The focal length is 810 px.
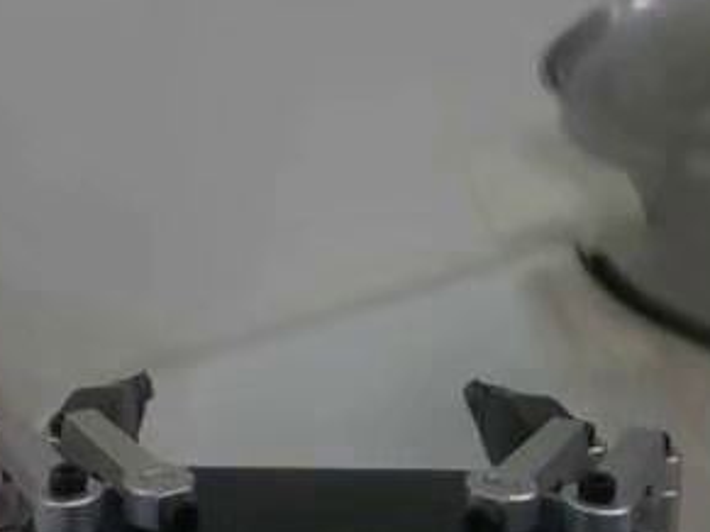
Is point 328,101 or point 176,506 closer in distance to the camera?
point 176,506

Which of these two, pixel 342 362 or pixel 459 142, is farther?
pixel 459 142

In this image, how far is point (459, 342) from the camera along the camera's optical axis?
53.4 centimetres

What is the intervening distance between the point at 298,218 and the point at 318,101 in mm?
97

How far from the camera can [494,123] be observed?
0.621m

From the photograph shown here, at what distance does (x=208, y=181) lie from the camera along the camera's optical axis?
0.628 m

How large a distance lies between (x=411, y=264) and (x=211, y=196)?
0.167 m

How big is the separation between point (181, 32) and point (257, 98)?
7.5 centimetres

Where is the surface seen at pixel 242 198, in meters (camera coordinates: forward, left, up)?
(0.636, 0.091, 0.054)

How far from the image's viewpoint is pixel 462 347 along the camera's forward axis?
528mm

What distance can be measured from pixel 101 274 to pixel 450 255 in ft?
0.938

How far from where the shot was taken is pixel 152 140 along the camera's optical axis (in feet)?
2.009

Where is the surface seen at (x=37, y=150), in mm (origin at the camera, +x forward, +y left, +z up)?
(610, 252, 91)

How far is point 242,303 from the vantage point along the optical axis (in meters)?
0.660

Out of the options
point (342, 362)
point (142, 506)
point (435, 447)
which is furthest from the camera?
point (342, 362)

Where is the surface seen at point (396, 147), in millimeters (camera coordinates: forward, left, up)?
(625, -31, 92)

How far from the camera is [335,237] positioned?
653mm

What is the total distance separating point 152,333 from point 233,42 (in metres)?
0.243

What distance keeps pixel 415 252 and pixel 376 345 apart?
12.4 cm

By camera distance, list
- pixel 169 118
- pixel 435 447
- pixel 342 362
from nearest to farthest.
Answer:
1. pixel 435 447
2. pixel 342 362
3. pixel 169 118

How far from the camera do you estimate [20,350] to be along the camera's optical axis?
0.681 m

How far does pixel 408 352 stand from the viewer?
21.14 inches

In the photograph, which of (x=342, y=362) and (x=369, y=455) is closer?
(x=369, y=455)
